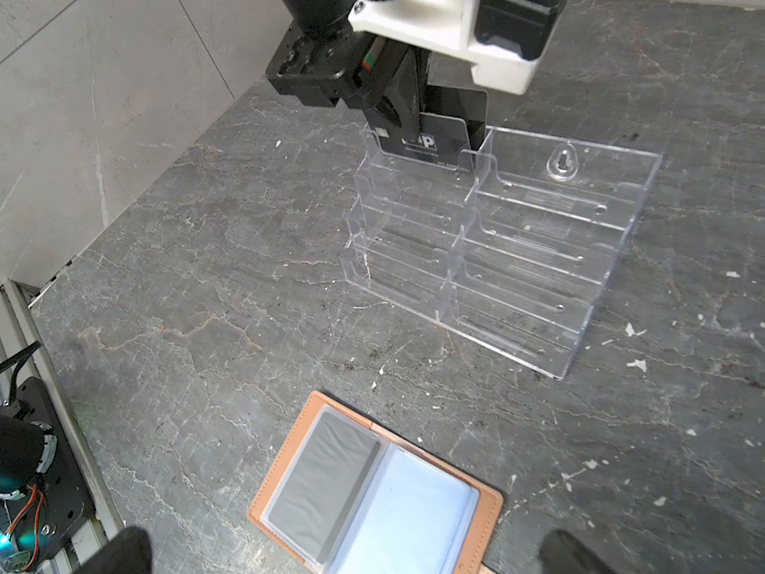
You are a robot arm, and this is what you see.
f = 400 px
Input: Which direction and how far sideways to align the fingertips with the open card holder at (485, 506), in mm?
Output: 92 mm right.
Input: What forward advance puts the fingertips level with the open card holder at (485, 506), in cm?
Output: Still 12 cm.
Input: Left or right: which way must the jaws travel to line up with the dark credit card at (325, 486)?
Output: Looks like left.
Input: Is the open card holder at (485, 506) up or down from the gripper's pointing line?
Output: It's down in the gripper's frame.
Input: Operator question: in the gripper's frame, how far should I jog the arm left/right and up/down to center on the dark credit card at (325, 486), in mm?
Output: Shift 14 mm left and 148 mm down.
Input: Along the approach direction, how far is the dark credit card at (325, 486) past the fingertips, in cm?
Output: Estimated 15 cm.
